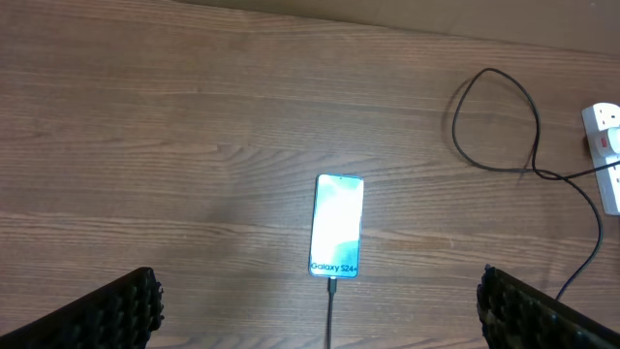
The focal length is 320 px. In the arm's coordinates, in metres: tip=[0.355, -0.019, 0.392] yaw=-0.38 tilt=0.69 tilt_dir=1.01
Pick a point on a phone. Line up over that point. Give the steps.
Phone: pixel (336, 221)
Going straight down, the gripper lands at: (270, 254)
Gap right in the picture: about 0.100 m
Gap up in the picture: about 0.051 m
Picture right, in the arm's axes = (cos(yaw), sin(yaw)) = (cos(-0.38), sin(-0.38)) = (0.929, -0.371)
Picture up, in the arm's axes = (-sin(yaw), cos(yaw)) = (0.371, 0.929)
Move = gap right * picture right + gap up * picture up = 0.100 * (0.929, -0.371) + 0.051 * (0.371, 0.929) = (0.112, 0.010) m
New position = tip + move = (0.355, -0.019) + (0.112, 0.010) = (0.467, -0.009) m
Distance to move = sqrt(0.112^2 + 0.010^2) = 0.112 m
Lined up before moving (within 0.02 m)? 0.112 >= 0.02, so no
